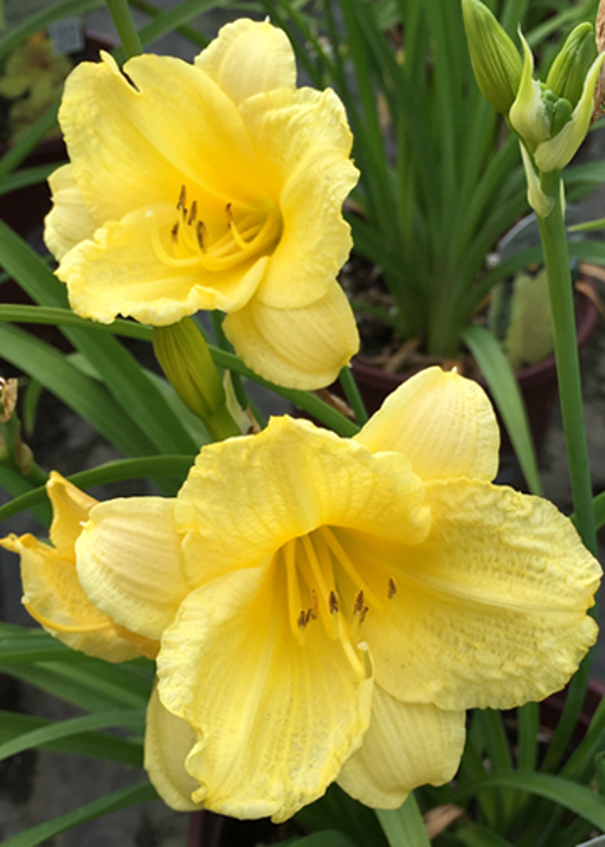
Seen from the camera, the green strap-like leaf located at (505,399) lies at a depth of 606 millimetres.
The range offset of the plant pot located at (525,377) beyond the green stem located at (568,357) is 340 millimetres.
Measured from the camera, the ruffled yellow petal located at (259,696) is 360 millimetres away.
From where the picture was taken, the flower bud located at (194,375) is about 387 millimetres away.
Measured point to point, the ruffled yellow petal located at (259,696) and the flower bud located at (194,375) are 99 millimetres apart.
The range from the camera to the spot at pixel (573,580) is 352 millimetres.
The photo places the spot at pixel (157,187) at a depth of 434 millimetres.
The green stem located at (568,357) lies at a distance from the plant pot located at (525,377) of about 343 millimetres.
